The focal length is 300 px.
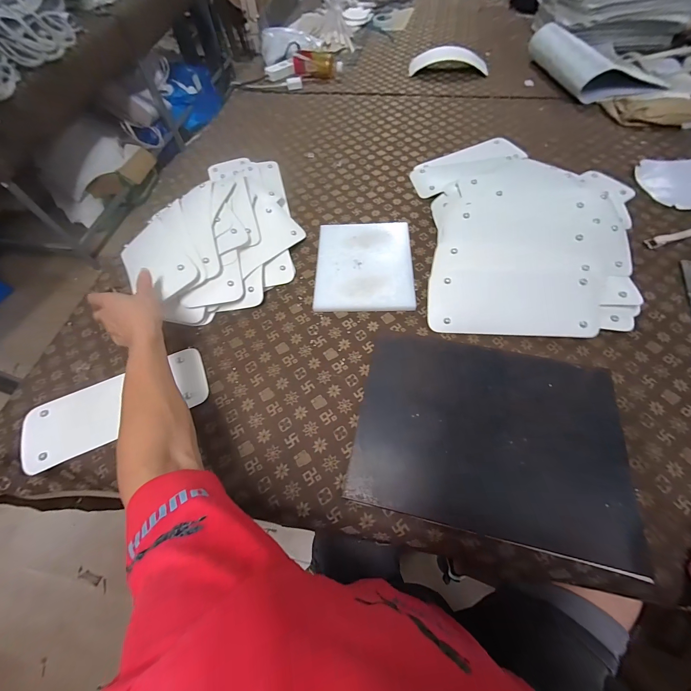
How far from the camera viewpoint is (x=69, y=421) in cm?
54.4

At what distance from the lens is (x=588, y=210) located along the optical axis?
23.68 inches

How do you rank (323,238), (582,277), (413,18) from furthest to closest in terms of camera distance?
(413,18)
(323,238)
(582,277)

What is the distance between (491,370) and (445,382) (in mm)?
84

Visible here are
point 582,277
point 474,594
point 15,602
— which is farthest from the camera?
point 15,602

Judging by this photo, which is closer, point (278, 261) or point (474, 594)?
point (278, 261)

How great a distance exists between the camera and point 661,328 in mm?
547

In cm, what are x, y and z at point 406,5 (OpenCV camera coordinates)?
(27.3, -153.1, 136.3)

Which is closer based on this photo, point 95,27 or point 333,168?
point 333,168

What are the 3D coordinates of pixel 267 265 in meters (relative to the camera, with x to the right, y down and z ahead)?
(-0.164, -0.169, 0.639)

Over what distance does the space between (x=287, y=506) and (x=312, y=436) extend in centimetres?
10.5

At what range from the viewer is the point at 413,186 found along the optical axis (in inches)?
30.24

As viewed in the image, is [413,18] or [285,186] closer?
[285,186]

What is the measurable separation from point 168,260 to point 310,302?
280 millimetres

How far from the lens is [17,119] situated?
126.0 cm

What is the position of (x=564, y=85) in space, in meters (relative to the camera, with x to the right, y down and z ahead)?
(0.666, -0.790, 0.919)

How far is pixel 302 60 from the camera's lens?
1053 mm

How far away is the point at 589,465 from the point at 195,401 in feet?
2.049

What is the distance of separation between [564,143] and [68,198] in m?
2.353

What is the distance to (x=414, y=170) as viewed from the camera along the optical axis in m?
0.801

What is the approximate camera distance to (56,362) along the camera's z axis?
0.571 metres

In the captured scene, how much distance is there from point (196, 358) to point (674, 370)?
0.834 meters

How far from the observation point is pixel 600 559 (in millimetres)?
395
